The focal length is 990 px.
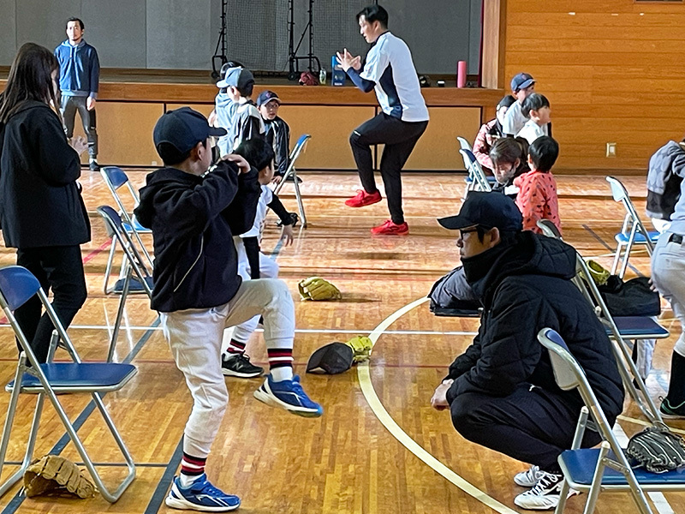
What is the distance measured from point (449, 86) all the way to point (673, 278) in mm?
10929

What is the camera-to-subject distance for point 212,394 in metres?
3.43

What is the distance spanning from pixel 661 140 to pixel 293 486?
36.1 ft

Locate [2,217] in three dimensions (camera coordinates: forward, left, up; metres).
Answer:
(4.60, 1.57, 0.18)

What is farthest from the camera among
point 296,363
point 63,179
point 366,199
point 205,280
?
point 366,199

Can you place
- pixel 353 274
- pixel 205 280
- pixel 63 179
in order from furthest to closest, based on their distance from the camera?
1. pixel 353 274
2. pixel 63 179
3. pixel 205 280

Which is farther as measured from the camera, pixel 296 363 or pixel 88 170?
pixel 88 170

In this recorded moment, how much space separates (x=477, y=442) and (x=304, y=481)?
2.47ft

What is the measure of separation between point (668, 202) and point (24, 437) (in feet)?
13.2

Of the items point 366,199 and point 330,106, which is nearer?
point 366,199

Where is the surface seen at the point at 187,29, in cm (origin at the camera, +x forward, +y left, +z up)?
(1713, 266, 392)

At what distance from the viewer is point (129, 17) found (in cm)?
1703

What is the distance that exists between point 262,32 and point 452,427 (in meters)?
13.2

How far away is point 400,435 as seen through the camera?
431 cm

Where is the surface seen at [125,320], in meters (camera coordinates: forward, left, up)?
(6.16, 1.35, -0.40)

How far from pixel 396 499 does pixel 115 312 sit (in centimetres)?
321

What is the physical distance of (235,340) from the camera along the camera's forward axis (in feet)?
16.7

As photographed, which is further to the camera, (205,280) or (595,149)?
(595,149)

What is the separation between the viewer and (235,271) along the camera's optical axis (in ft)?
11.7

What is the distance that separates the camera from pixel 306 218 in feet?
32.4

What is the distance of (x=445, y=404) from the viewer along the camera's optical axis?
3.60 metres

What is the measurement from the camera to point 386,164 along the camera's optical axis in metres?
8.78

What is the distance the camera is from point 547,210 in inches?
218
